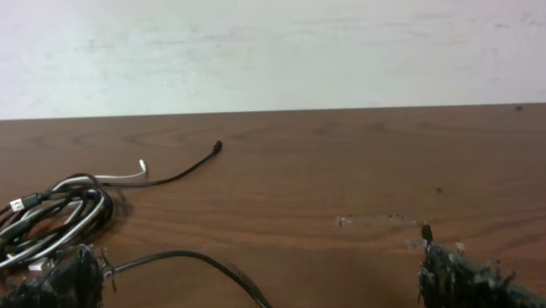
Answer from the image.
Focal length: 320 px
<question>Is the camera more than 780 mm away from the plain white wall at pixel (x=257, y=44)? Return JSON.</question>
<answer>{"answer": false}</answer>
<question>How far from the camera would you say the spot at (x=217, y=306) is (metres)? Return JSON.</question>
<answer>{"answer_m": 0.267}</answer>
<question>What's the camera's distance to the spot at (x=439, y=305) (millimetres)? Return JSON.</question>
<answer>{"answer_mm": 89}</answer>
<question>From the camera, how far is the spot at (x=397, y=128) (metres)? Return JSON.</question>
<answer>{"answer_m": 0.518}</answer>
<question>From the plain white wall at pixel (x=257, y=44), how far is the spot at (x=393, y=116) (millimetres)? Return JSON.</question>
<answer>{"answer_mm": 258}</answer>
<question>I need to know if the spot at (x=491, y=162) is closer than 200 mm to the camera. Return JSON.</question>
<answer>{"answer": false}</answer>
